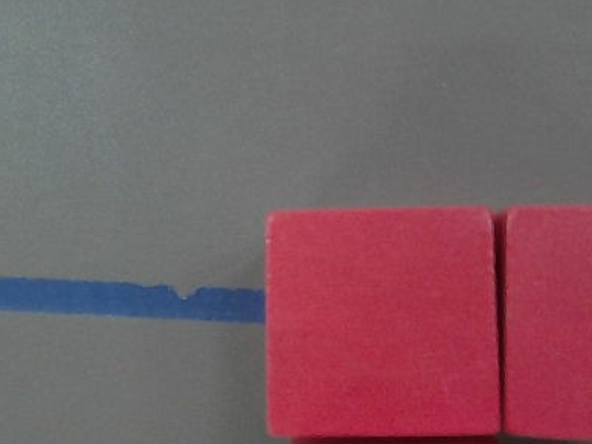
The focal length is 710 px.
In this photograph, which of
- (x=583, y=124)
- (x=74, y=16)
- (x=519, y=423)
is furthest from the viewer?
(x=74, y=16)

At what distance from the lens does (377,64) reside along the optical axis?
20.8 centimetres

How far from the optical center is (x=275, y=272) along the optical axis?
16.0cm

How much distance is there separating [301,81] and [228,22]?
0.095 feet

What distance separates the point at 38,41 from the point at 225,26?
57mm

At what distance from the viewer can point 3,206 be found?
0.716 feet

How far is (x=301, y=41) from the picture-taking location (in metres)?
0.211

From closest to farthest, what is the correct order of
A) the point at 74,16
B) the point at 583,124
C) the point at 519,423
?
the point at 519,423, the point at 583,124, the point at 74,16

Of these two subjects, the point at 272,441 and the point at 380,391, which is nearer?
the point at 380,391

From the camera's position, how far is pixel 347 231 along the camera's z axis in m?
0.159

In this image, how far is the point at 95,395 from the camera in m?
0.211

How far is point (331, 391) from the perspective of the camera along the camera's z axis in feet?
0.514

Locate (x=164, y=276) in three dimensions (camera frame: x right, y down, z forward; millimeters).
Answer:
(-38, 16, 211)

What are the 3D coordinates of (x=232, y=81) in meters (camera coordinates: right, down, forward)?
(-0.019, -0.042, 0.213)

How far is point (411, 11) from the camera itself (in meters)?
0.208

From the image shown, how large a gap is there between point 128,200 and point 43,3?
0.067 metres

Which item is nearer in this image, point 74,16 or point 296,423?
point 296,423

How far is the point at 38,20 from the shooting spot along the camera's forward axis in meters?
0.221

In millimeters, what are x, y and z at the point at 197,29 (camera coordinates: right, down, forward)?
(-29, -58, 215)

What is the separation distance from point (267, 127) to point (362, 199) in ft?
0.116

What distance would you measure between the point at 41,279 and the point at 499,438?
14.0 cm

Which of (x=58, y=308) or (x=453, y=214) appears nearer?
(x=453, y=214)

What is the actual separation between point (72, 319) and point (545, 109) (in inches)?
5.96
